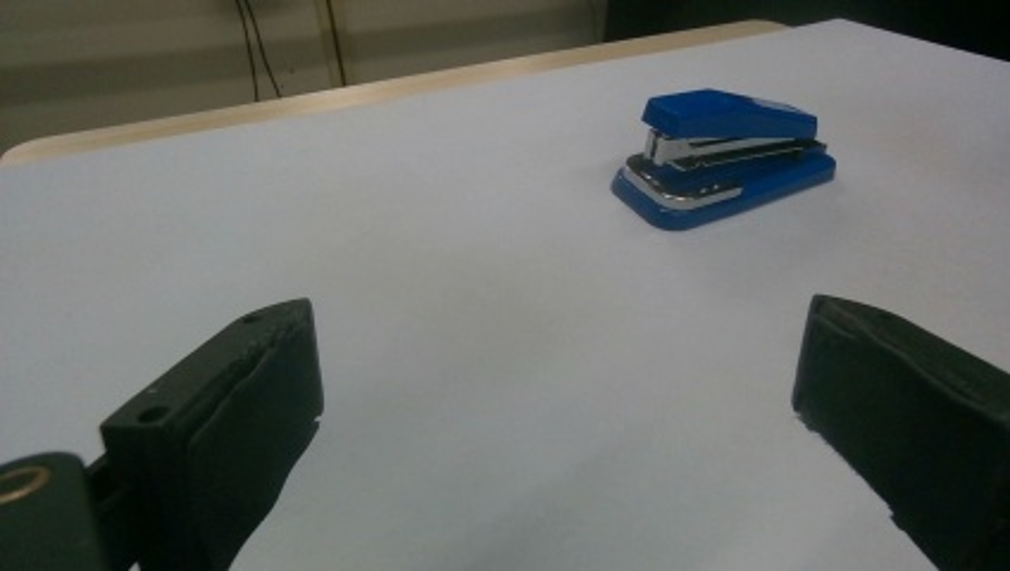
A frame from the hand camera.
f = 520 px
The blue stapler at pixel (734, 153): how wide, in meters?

0.066 m.

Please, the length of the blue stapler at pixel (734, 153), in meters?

0.120 m.

